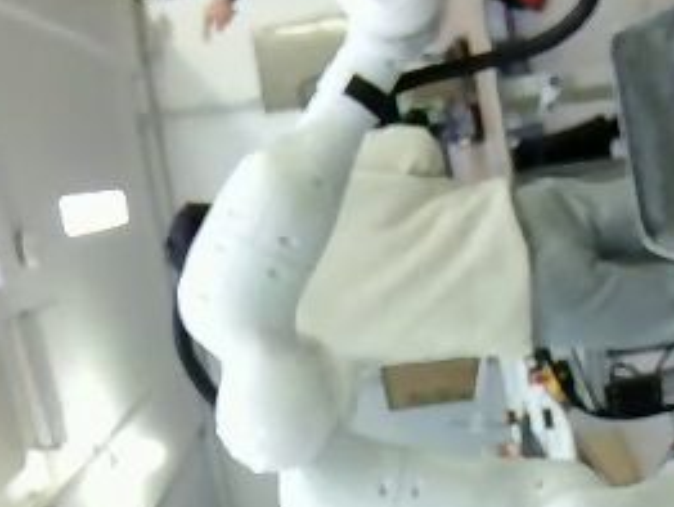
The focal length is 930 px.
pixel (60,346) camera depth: 12 ft
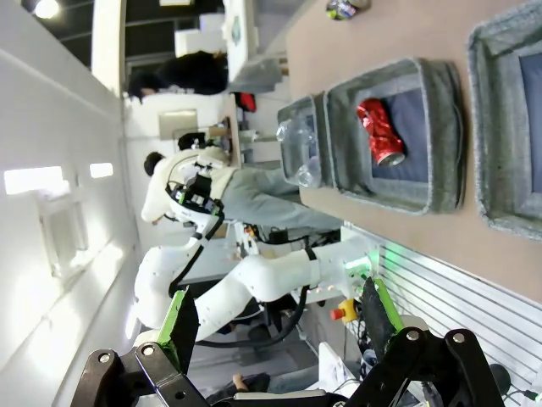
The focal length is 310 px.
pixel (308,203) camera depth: 3 ft
